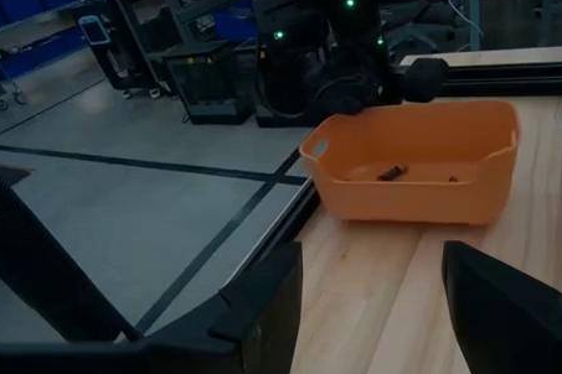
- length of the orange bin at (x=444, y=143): 0.189 meters
